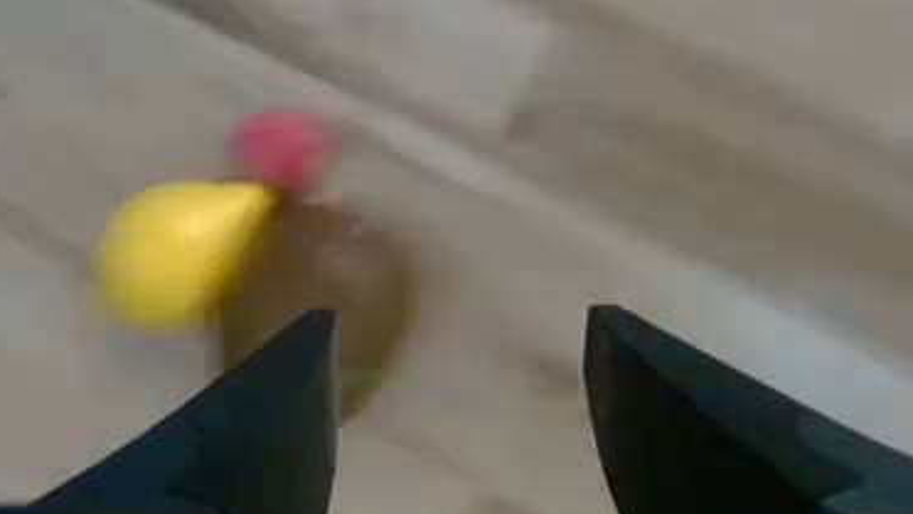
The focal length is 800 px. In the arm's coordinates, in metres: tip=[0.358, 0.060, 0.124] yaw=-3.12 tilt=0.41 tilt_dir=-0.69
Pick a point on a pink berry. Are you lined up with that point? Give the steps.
Pink berry: pixel (279, 148)
Spot straight below the gripper: (571, 227)
Offset right in the image ≈ -0.083 m
Offset up in the image ≈ 0.023 m
Image right, in the arm's axes = (cos(yaw), sin(yaw)) = (cos(-3.12), sin(-3.12)) = (-1.000, -0.022)
Image up, in the arm's axes = (-sin(yaw), cos(yaw)) = (0.022, -1.000)
Move = offset right · image right + offset up · image up = -0.083 · (-1.000, -0.022) + 0.023 · (0.022, -1.000) = (0.084, -0.021) m
New position = tip + move = (0.358, 0.060) + (0.084, -0.021) = (0.442, 0.039) m
Length of the move = √(0.084² + (-0.021)²) = 0.087 m
Lined up (within 0.02 m)? 0.087 ≥ 0.02, so no
